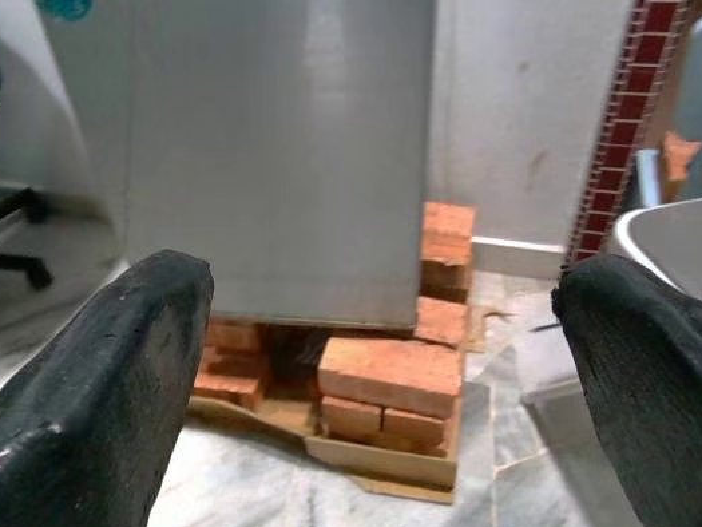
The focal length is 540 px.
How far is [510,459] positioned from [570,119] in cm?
59.7

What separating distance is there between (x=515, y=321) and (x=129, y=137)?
79.1cm

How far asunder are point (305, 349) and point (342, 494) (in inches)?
11.20

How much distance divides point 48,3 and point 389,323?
23.43 inches

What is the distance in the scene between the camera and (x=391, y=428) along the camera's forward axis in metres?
0.843

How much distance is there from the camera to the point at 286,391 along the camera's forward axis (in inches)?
38.76

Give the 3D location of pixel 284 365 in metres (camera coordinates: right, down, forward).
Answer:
(-0.125, 0.190, 1.024)

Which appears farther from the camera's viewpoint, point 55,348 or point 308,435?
point 308,435

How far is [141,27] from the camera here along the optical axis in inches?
23.05

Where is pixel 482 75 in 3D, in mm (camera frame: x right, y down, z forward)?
(235, -337, 961)

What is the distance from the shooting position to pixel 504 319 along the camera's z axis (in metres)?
1.104

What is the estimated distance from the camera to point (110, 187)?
0.725m

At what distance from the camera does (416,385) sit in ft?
2.571

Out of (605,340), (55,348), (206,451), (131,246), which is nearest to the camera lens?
(55,348)

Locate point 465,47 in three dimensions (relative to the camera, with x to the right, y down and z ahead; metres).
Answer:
(0.202, -0.379, 0.936)

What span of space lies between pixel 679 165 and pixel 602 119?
14.6cm

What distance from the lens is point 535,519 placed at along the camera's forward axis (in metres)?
0.812

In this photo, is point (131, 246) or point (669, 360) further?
point (131, 246)

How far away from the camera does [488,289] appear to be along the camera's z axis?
1169 mm

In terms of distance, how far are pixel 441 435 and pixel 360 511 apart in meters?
0.169

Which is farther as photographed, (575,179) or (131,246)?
(575,179)

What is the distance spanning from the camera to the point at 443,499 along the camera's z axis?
0.841 meters

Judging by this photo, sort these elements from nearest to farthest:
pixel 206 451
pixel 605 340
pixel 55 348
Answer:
1. pixel 55 348
2. pixel 605 340
3. pixel 206 451
